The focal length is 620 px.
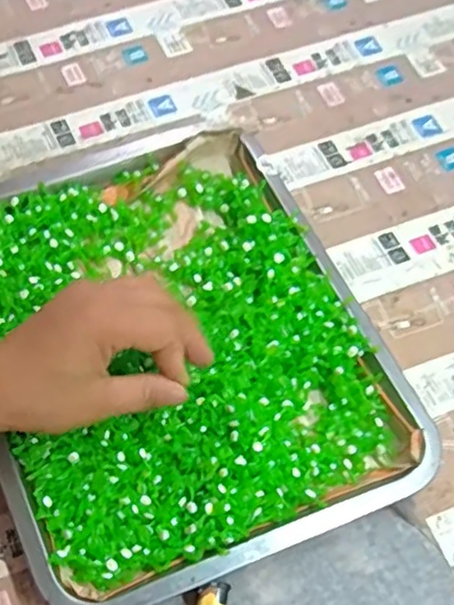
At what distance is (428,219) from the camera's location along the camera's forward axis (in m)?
0.52

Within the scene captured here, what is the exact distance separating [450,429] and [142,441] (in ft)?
0.67

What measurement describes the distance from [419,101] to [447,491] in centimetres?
33.1

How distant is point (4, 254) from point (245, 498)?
23.3 centimetres

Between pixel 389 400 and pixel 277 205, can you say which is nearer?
pixel 389 400

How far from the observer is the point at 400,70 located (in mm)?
604

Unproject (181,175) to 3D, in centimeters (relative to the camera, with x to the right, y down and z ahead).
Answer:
(-3.8, -9.0, 50.1)

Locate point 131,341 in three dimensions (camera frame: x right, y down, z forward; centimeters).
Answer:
(-5.0, 2.1, 32.1)

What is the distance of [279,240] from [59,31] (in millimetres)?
289

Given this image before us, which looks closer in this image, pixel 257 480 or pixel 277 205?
pixel 257 480

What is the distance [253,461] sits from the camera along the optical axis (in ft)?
1.20

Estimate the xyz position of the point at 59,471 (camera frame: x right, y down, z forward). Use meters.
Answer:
(-0.100, 0.100, 0.349)

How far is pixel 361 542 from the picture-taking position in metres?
0.38

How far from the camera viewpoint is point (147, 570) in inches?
13.04

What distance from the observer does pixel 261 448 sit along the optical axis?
366 millimetres

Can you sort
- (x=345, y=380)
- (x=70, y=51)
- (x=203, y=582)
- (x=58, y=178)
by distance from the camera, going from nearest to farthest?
(x=203, y=582) < (x=345, y=380) < (x=58, y=178) < (x=70, y=51)

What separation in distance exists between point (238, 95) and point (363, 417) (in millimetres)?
296

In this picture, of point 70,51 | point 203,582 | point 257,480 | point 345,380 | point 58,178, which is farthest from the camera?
point 70,51

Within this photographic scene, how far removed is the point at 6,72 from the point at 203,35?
171 mm

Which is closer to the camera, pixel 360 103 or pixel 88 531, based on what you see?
pixel 88 531

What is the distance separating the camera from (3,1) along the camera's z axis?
0.60 m

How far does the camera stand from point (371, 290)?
0.48 m

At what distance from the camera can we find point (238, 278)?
1.466ft
